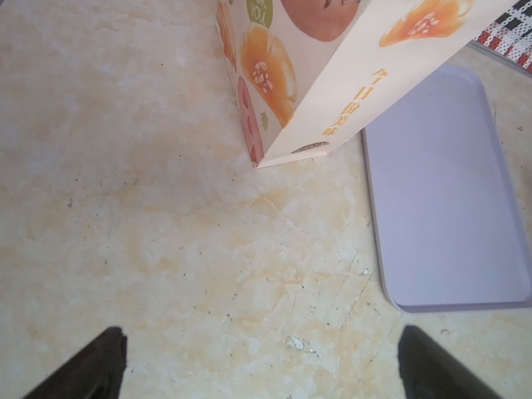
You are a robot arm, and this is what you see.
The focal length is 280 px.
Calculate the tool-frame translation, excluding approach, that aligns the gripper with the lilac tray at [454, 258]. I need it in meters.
It's 0.273 m right and 0.177 m down.
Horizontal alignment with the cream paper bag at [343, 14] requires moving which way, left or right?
Right, as far as I can tell.
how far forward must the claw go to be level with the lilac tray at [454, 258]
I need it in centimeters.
24.4 cm more.
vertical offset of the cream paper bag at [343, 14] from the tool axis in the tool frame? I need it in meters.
Move 0.096 m up.
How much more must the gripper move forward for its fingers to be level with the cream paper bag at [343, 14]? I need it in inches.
5.0 in in the pointing direction.
